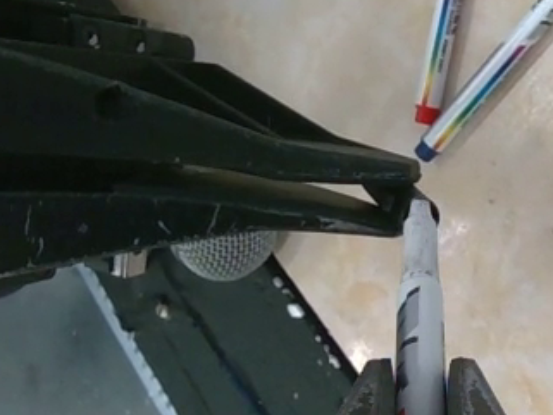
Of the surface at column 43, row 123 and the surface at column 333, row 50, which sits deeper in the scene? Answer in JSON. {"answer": "surface at column 333, row 50"}
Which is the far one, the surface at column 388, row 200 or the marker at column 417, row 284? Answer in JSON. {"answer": "surface at column 388, row 200"}
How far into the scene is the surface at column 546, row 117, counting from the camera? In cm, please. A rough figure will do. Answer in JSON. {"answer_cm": 28}
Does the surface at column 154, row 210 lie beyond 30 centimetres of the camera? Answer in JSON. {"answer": false}
